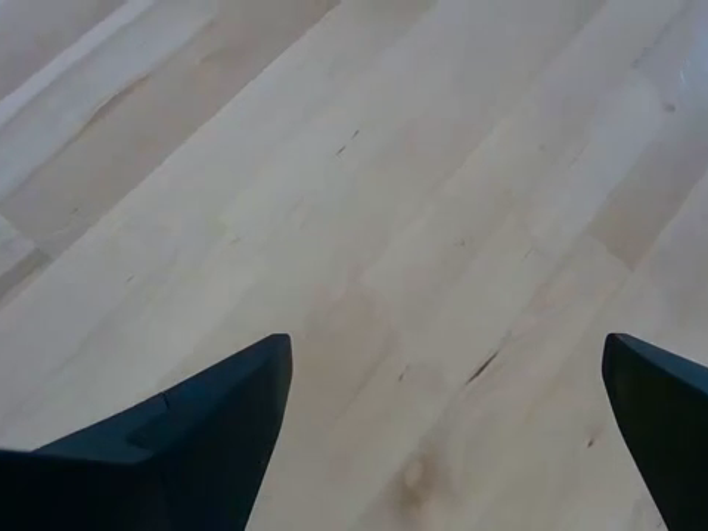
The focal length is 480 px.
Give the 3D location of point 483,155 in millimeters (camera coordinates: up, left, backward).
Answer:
(76, -90, -325)

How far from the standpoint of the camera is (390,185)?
0.32 meters

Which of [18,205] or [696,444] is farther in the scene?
[18,205]

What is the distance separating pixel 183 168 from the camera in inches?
12.19

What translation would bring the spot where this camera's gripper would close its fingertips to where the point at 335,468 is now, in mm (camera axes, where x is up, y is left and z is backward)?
(-101, 31, -178)

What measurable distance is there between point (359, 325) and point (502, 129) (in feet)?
0.56

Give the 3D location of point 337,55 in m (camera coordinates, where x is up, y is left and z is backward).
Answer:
(0.144, 0.011, -0.330)

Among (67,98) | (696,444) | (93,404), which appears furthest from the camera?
(67,98)

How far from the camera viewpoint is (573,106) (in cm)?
33.6

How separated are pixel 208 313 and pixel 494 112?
0.768 ft

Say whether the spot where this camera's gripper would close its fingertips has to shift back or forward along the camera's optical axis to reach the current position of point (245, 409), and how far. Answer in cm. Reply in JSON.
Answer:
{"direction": "back", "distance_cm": 2.4}

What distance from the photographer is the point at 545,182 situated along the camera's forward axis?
325 mm

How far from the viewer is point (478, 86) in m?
0.33

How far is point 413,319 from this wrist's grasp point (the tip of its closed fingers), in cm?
19.7

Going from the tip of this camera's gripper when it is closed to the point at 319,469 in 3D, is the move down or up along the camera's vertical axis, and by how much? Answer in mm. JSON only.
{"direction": "down", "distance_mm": 101}

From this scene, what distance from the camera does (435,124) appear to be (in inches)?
12.84

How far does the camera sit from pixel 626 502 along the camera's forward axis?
29.3cm

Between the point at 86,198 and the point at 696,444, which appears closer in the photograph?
the point at 696,444

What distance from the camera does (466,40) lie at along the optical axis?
0.34 m

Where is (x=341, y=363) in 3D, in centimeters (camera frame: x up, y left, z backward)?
(-6.0, 0.7, -29.6)

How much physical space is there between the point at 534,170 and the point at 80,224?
29.4 cm

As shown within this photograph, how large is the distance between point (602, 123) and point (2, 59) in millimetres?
399

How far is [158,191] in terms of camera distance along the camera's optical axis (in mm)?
306

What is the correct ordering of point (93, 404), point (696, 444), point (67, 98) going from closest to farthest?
point (696, 444)
point (93, 404)
point (67, 98)

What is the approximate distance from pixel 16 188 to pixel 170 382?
5.82 inches

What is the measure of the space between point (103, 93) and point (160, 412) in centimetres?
30.4
